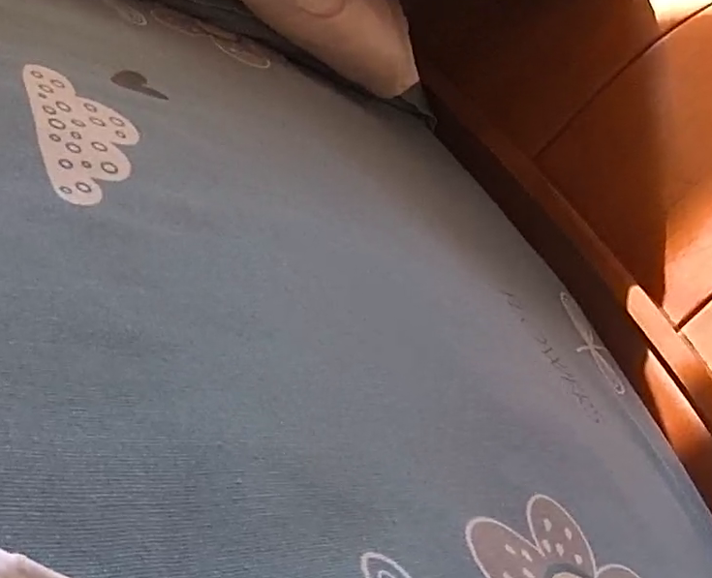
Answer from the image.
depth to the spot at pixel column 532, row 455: 0.419 m
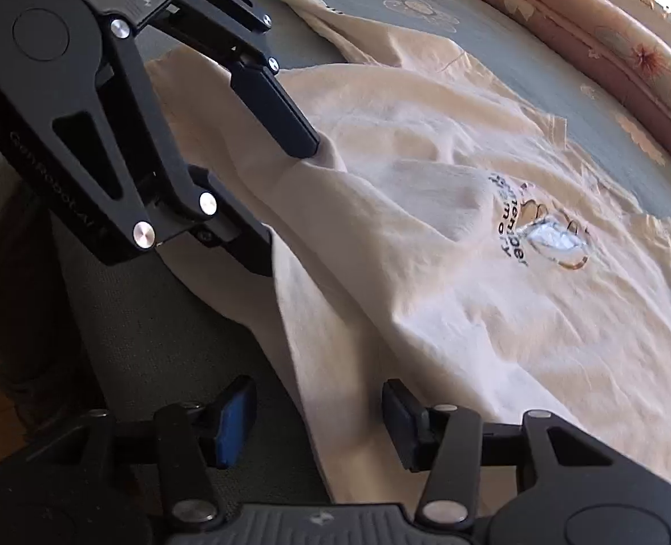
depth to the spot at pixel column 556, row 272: 0.259 m
